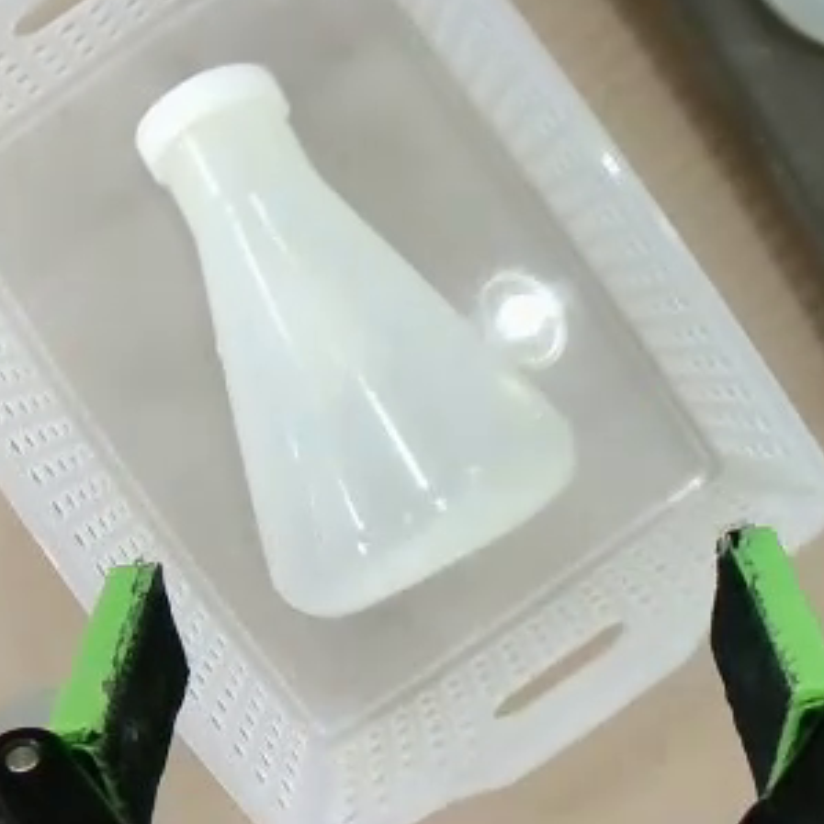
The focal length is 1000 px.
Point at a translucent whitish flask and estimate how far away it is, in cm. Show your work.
Location: (398, 447)
Edges: (187, 80), (452, 560)
Span in pixels = √((452 - 187)² + (560 - 80)²) = 548 px
Actual span ≈ 16.6 cm
Depth = focal length × actual span / span in pixels = 1000 × 16.6 / 548 = 30.3 cm
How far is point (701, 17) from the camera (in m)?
0.370
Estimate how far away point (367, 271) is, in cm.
29.4
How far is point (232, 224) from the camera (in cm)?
30.1
